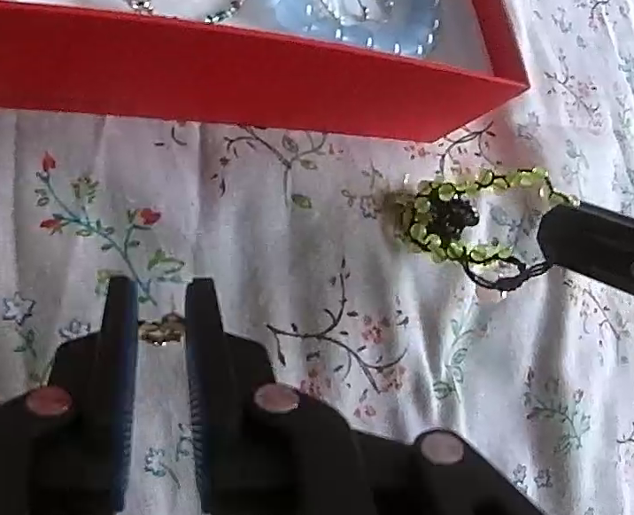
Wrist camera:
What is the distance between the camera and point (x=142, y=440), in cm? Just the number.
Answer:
14.8
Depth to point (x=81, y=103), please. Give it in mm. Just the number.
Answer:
146
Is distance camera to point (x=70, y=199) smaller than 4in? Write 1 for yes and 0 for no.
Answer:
0
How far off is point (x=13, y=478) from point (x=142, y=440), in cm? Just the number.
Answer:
9.0
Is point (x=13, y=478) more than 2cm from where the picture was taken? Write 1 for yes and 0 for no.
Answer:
1
